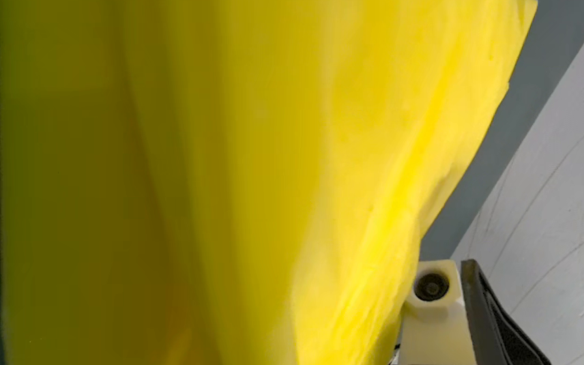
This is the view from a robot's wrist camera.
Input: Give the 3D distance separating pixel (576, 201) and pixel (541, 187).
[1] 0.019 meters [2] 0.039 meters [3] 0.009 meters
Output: [2]
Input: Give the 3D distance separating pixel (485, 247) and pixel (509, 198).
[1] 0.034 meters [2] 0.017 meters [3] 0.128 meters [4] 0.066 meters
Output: [4]
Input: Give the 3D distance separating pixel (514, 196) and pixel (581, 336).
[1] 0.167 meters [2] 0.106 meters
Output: [1]
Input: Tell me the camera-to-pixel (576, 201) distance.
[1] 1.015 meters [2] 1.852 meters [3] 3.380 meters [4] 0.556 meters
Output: [4]
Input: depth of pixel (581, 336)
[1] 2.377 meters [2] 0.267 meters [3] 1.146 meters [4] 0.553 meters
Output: [4]
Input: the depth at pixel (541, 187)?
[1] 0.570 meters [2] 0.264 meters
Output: [1]
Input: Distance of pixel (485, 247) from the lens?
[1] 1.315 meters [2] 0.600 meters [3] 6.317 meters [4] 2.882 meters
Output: [2]
